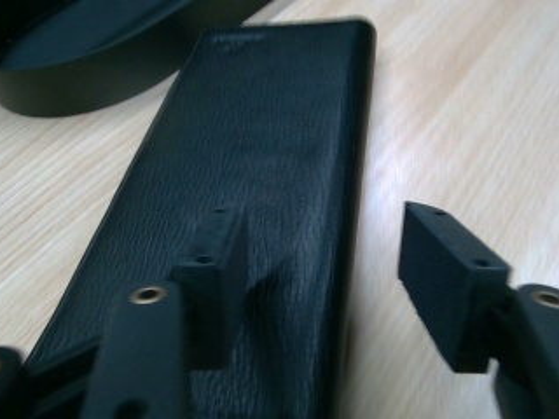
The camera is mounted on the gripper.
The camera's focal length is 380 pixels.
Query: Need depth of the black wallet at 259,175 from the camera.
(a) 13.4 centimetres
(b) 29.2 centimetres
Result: a
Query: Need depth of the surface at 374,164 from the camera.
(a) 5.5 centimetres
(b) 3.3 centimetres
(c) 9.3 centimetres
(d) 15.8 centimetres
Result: d
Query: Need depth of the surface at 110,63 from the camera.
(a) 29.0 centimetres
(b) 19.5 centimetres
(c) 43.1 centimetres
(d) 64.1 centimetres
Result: b
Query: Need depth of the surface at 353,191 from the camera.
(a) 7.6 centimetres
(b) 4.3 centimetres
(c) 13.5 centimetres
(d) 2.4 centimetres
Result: c
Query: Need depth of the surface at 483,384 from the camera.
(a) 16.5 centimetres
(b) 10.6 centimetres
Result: b
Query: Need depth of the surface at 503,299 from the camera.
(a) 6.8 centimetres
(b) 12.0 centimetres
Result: a
